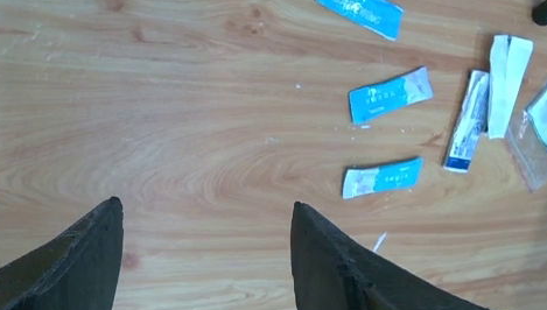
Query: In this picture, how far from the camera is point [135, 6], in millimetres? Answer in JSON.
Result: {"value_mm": 277}
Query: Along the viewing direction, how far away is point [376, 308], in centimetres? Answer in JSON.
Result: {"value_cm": 7.9}
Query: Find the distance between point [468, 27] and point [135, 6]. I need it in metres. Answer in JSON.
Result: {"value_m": 0.269}
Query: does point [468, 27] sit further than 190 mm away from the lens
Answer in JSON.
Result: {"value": true}
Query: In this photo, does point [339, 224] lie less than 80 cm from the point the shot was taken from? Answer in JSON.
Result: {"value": true}
